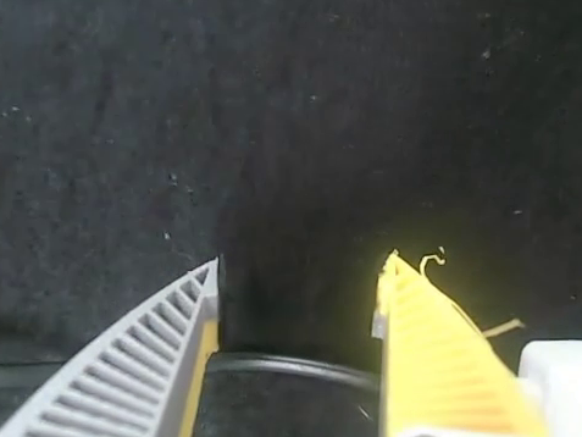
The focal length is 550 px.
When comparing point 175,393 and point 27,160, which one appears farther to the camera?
point 27,160

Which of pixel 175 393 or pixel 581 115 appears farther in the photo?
pixel 581 115

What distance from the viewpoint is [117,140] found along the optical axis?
0.430ft

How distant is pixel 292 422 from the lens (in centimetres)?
14.0

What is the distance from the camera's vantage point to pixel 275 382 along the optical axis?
5.47 inches

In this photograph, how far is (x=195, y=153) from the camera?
132mm

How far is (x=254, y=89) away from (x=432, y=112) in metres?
0.043

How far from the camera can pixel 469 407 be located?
0.273 feet

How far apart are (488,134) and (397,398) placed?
0.249ft

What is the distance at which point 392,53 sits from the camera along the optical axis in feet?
0.431

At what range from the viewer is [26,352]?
0.135 metres

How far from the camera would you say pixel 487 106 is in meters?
0.134

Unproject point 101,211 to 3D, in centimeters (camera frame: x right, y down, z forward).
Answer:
(-4.5, -0.2, 13.3)

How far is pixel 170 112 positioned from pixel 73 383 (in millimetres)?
67

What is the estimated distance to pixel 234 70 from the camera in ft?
0.428

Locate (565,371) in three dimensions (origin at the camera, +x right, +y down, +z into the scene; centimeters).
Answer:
(5.9, 3.3, 12.2)

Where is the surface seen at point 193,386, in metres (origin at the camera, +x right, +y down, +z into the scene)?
(-0.018, 0.030, 0.102)

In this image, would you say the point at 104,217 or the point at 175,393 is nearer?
the point at 175,393

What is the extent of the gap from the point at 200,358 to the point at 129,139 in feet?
0.182

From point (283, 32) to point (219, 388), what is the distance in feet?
0.288

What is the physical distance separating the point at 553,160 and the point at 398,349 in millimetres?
70
